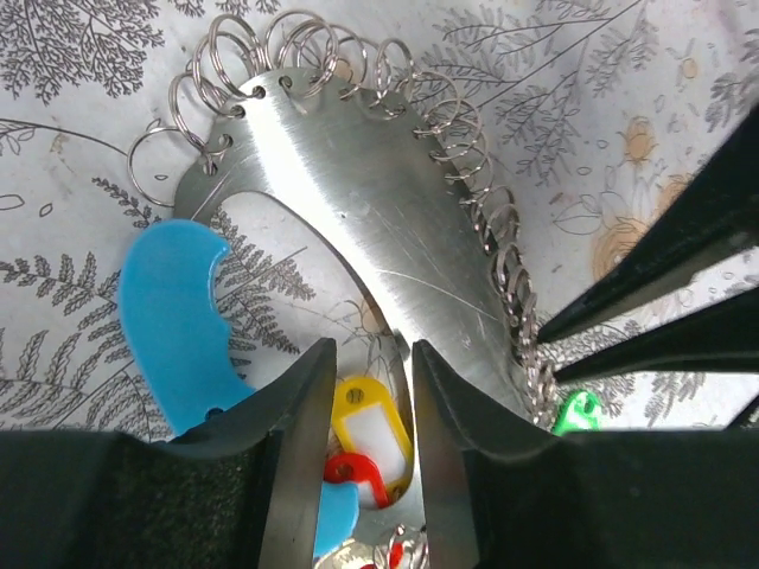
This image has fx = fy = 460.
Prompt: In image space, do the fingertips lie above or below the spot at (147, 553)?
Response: Above

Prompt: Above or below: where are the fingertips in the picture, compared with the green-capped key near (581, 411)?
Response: Above

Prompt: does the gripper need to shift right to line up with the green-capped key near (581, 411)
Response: Yes

